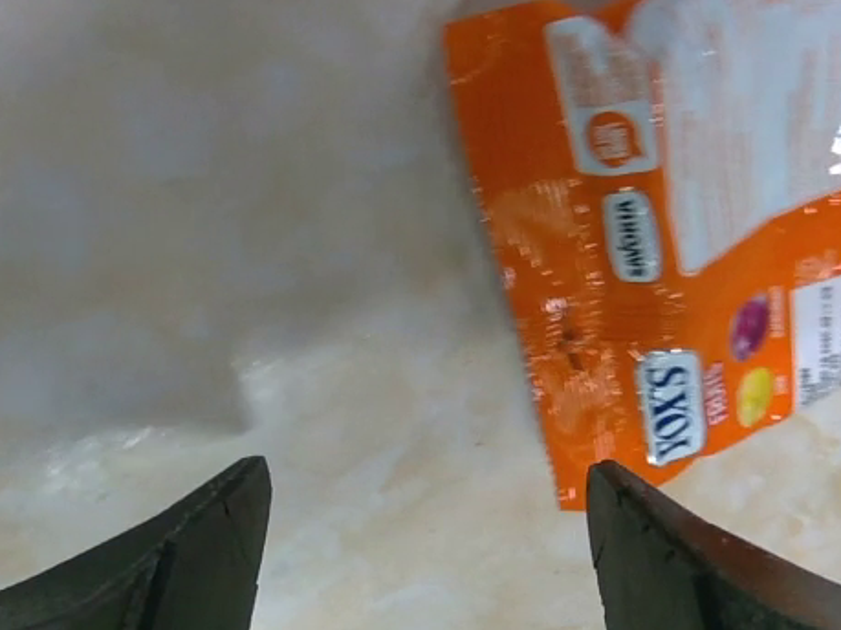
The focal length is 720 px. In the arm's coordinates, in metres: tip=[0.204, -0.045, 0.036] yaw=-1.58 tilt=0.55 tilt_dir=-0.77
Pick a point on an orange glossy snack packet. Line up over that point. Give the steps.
Orange glossy snack packet: at (737, 178)
Spot straight below the gripper: (384, 417)
Error right in the picture ≈ 0.064 m
Error up in the picture ≈ 0.057 m
Picture right, in the arm's axes = (cos(yaw), sin(yaw)) = (cos(-1.58), sin(-1.58)) = (-0.009, -1.000)
Picture up, in the arm's axes = (-sin(yaw), cos(yaw)) = (1.000, -0.009)
Move = error right · picture right + error up · picture up = 0.064 · (-0.009, -1.000) + 0.057 · (1.000, -0.009) = (0.056, -0.065) m
Goal = tip + move = (0.204, -0.045) + (0.056, -0.065) = (0.260, -0.110) m
Distance to move = √(0.056² + (-0.065)²) = 0.086 m
Lined up before moving (within 0.02 m)? 0.086 ≥ 0.02, so no
